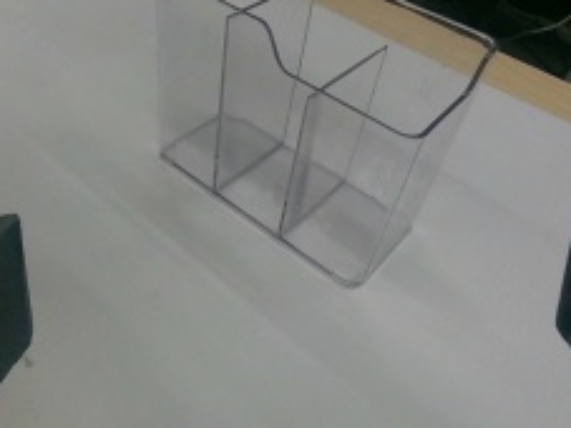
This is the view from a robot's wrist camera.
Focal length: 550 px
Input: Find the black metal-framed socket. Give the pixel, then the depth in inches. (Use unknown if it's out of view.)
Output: unknown
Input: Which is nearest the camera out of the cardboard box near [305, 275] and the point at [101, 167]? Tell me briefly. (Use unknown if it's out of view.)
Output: unknown
